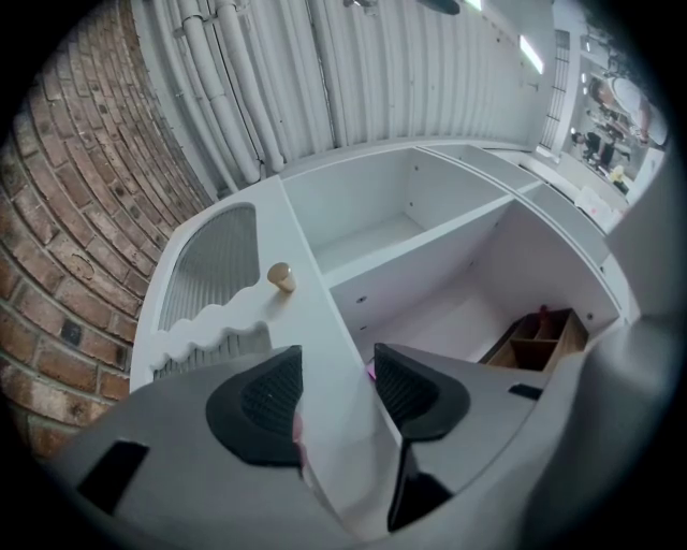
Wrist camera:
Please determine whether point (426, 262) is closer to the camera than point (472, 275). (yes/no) yes
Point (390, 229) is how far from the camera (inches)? 21.2
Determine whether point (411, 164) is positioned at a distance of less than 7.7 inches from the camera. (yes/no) no
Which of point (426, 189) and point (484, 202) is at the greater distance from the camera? point (426, 189)
